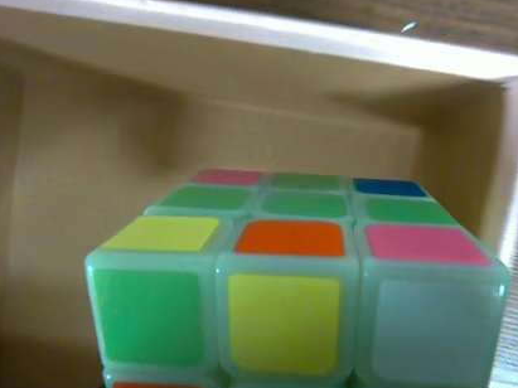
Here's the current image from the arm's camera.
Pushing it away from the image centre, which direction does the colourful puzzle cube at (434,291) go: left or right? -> Right.
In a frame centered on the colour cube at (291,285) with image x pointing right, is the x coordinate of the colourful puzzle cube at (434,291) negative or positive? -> Positive.
